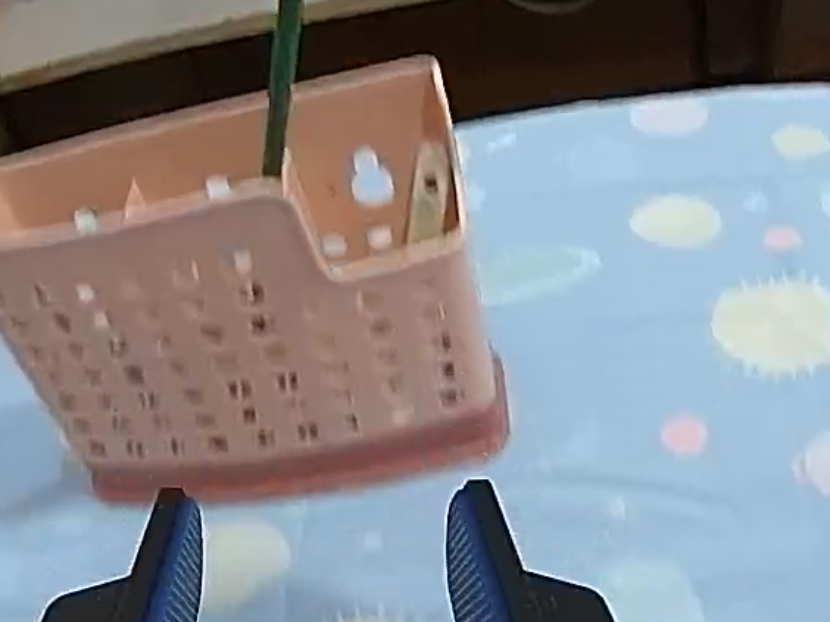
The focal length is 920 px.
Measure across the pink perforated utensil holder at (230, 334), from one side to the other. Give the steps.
Physical size ≈ 15.9 cm
Edges: (184, 112), (272, 494)
Apparent size = √((272 − 184)² + (494 − 112)²) = 392 px
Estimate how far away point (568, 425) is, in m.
0.361
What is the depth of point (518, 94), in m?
0.866
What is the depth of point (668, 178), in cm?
47.2
